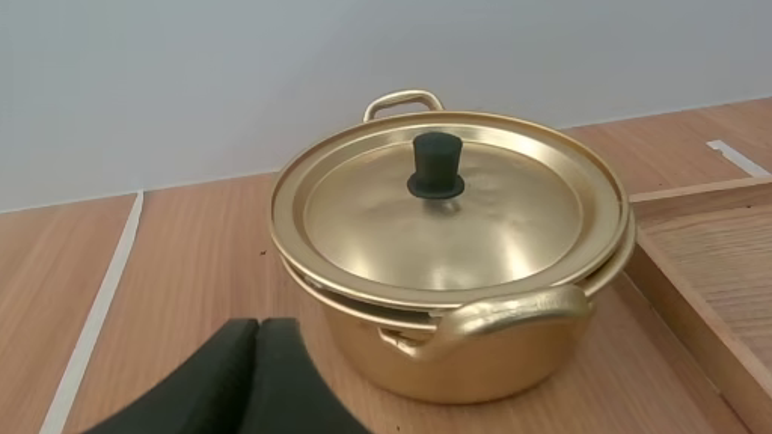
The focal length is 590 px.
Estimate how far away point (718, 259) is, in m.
0.320
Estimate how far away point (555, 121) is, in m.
0.494
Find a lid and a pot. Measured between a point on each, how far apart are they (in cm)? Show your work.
Lid: at (438, 208), depth ~ 27.3 cm
Pot: at (456, 238), depth ~ 25.6 cm
Offset in the image plane ~ 1.4 cm
Depth offset = 27.3 - 25.6 = 1.7 cm
Total distance = sqrt(offset in the image plane**2 + depth offset**2) = sqrt(1.4**2 + 1.7**2) = 2.2 cm
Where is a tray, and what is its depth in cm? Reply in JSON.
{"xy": [716, 264], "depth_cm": 31.6}
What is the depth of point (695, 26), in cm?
45.7
